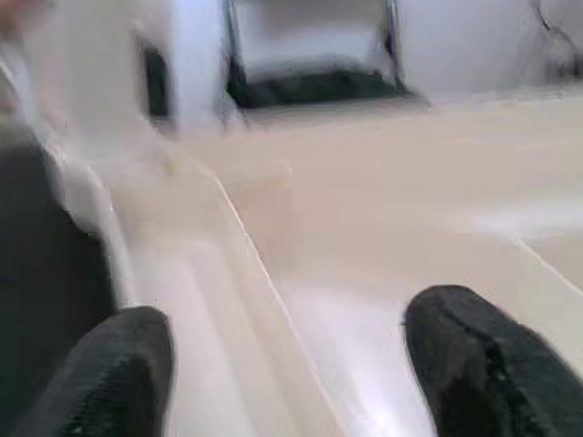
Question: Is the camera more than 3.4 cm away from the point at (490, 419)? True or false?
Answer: True.

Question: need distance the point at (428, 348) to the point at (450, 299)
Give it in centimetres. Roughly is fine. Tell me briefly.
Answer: Just about 1 cm.

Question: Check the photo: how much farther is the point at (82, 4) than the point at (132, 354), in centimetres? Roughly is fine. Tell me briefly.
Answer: Roughly 17 cm farther from the camera.

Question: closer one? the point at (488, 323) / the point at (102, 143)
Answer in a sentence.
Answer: The point at (488, 323) is closer.

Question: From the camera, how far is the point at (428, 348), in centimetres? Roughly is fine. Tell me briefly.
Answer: 9 cm or so.

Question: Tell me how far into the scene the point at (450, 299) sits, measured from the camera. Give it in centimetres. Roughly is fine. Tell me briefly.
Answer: Close to 9 cm.

